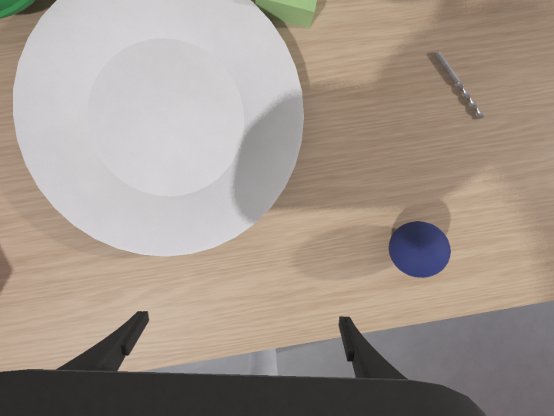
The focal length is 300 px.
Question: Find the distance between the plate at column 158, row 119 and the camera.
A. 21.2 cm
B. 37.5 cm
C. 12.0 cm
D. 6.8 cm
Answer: A

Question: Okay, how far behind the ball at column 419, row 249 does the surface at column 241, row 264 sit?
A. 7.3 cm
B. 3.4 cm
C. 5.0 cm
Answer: B

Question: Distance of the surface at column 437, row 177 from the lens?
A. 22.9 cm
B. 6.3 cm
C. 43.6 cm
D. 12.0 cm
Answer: A

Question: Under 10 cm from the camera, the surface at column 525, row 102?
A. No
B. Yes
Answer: A

